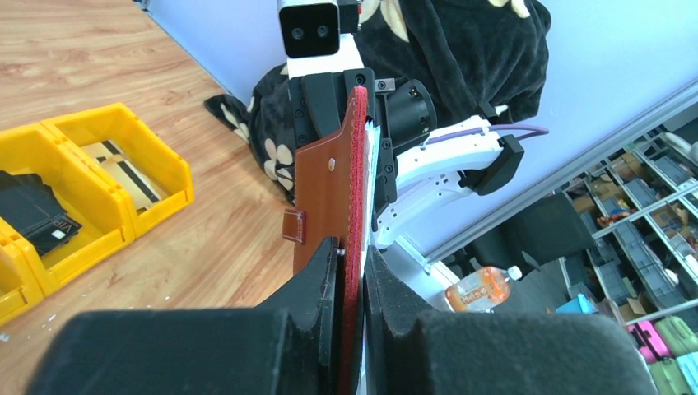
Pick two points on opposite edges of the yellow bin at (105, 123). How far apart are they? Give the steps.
Actual size ≈ 18.5 cm
Edge pixels: (87, 110), (173, 213)
Size in pixels = √((173 - 87)² + (213 - 110)²) = 134 px
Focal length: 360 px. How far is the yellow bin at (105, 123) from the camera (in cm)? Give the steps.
Distance from the camera = focal length × actual size / size in pixels = 360 × 18.5 / 134 = 49.7 cm
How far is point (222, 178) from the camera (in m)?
0.694
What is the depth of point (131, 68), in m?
0.701
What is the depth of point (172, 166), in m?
0.556
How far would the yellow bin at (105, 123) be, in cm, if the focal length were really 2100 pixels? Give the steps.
Distance from the camera = focal length × actual size / size in pixels = 2100 × 18.5 / 134 = 289.9 cm
